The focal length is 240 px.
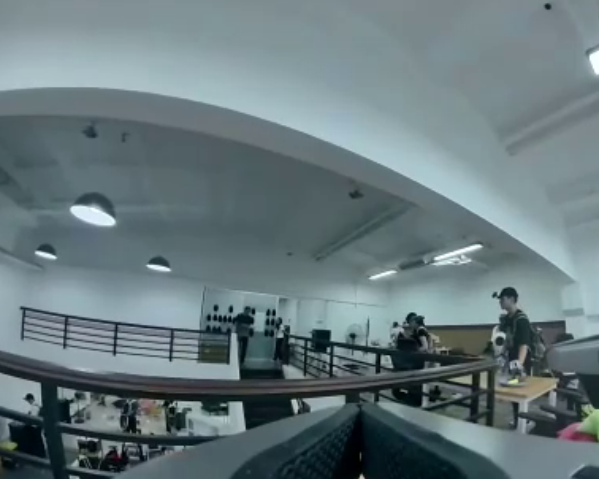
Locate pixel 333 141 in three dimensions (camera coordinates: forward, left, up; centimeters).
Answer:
(121.0, -16.0, 50.2)

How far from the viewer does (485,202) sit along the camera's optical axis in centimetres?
164.1

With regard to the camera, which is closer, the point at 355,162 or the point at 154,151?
the point at 355,162

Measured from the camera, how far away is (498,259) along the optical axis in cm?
402.2

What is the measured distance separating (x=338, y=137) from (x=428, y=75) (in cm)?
163.0

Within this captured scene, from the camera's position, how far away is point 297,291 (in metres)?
6.133

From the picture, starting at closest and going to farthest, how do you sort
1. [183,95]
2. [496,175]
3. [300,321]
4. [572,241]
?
1. [183,95]
2. [496,175]
3. [572,241]
4. [300,321]

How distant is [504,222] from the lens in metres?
1.683

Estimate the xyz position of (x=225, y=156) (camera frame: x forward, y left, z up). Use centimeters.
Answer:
(333.5, 101.9, 114.6)

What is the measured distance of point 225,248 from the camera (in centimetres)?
593.2

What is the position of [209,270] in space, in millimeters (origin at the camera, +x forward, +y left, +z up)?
(5765, 2168, -693)

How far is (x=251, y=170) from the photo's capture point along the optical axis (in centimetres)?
358.3

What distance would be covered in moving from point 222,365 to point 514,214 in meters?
6.230

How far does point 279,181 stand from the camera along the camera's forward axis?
377.9 cm

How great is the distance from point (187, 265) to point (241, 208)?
7.203 ft

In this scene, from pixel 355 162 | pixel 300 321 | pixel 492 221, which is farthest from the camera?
pixel 300 321

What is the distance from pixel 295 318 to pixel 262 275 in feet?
4.470

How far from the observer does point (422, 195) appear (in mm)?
1467

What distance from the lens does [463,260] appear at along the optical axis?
416.9 cm

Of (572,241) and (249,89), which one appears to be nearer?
(249,89)

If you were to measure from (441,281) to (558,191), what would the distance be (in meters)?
3.284

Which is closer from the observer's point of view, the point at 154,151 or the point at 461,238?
the point at 154,151

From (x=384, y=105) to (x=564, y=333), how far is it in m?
4.847
